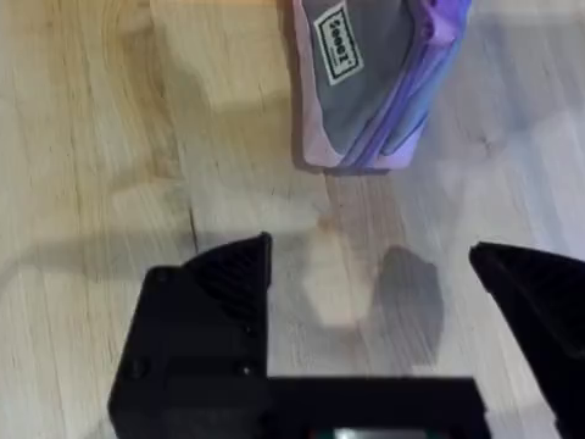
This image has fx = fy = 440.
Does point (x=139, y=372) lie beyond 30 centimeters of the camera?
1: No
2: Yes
1
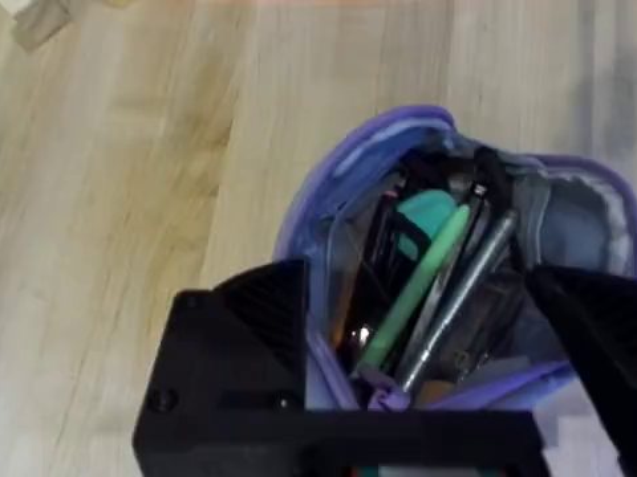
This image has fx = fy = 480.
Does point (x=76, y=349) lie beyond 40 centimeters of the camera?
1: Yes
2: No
2
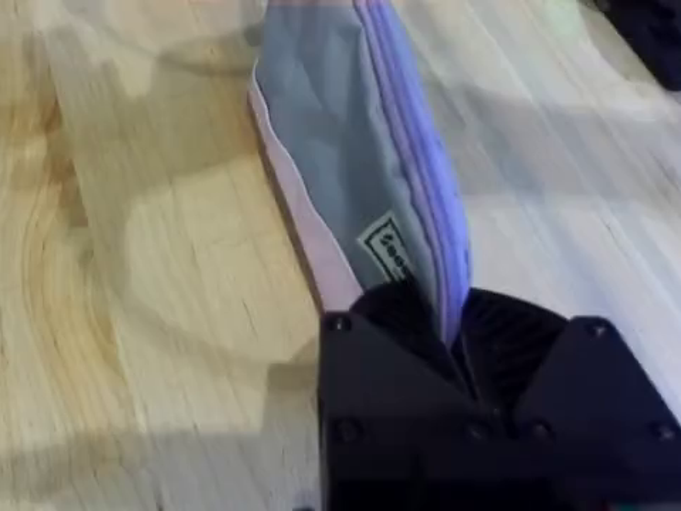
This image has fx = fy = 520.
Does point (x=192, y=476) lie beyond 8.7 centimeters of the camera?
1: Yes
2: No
1
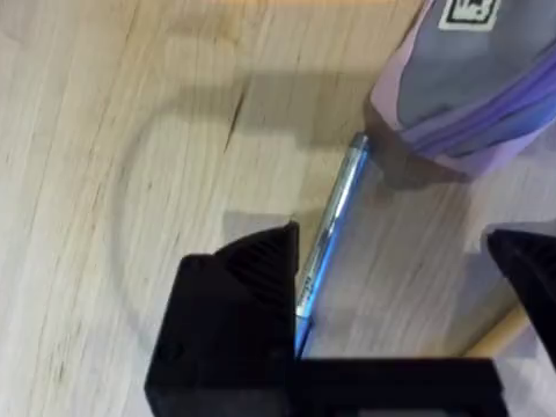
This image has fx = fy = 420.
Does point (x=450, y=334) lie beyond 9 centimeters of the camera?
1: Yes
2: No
1
